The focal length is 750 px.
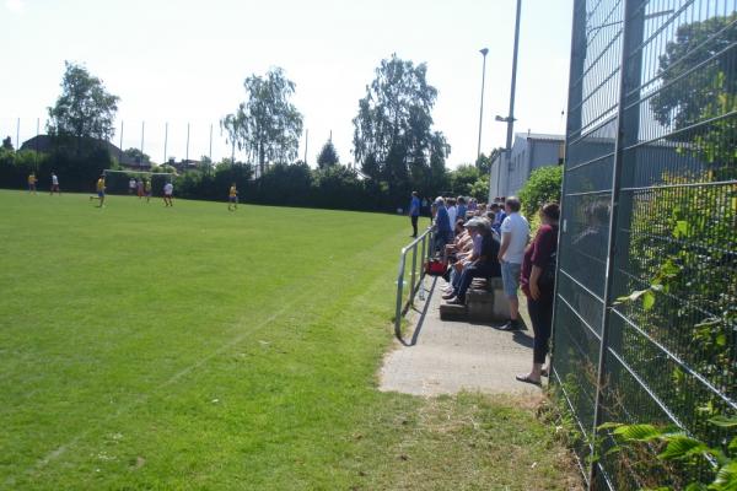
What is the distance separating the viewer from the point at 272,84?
78.1 meters

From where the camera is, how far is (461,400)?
6289 millimetres

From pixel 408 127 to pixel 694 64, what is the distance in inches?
2742

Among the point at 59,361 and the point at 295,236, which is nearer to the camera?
the point at 59,361

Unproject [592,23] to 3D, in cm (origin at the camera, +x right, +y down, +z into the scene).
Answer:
(164, -163, 554)

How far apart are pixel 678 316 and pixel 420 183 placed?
66.7m

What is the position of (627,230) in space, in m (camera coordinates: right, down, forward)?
(1.31, -0.08, 3.83)

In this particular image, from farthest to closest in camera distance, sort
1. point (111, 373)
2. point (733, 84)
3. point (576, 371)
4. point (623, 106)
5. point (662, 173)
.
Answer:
point (111, 373), point (576, 371), point (623, 106), point (662, 173), point (733, 84)

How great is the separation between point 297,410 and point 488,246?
19.8 feet

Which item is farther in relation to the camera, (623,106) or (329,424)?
(329,424)

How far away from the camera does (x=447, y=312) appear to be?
35.0 ft

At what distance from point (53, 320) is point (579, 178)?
6.07m

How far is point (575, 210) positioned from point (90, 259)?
1140cm

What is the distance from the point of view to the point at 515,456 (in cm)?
507

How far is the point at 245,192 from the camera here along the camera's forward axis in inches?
2697

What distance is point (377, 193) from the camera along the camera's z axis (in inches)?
2621

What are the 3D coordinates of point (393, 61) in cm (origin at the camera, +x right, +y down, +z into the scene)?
(242, -1764, 7250)

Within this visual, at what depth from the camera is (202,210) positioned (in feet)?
139

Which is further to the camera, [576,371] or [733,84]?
[576,371]

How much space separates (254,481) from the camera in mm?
4375

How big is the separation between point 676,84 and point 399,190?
6389cm

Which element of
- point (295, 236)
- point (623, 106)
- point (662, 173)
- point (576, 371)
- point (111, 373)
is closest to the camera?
point (662, 173)

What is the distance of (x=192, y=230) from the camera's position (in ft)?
82.4
